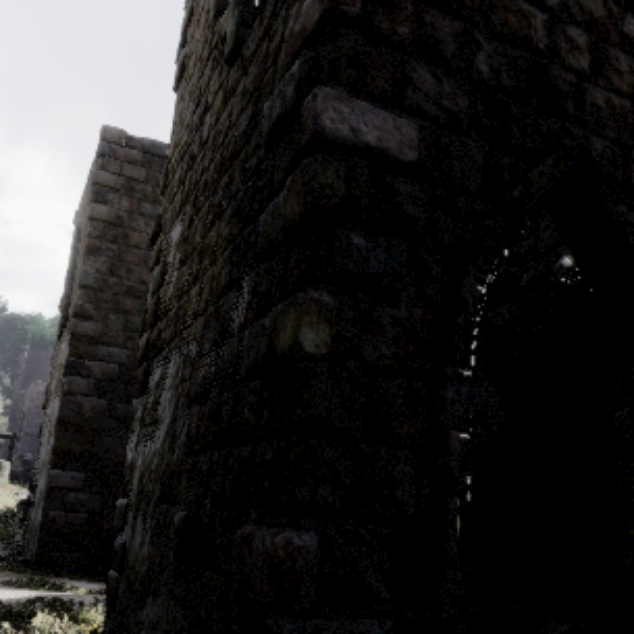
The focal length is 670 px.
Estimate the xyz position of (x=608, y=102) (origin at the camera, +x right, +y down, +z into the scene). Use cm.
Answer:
(223, -162, 504)

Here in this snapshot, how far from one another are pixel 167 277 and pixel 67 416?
27.6ft

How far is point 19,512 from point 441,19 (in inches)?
907

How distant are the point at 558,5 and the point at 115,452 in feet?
43.6

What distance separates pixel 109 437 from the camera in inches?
607

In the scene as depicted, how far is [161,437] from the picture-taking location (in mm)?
6797

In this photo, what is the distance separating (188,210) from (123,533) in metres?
3.84

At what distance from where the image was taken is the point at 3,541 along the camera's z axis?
19004 mm

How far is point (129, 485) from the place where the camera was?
26.8 feet

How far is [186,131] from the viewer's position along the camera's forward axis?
28.7 feet

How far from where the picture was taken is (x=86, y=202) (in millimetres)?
18591

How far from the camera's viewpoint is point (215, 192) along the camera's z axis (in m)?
6.46

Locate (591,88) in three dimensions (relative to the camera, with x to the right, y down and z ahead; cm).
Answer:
(208, -170, 500)

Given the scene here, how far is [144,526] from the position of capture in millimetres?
6804

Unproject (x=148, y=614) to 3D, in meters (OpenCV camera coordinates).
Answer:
(-1.50, 2.69, 5.93)

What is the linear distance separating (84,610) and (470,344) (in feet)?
25.3

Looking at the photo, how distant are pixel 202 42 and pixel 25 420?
4206 centimetres

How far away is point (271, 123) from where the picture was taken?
15.5 ft
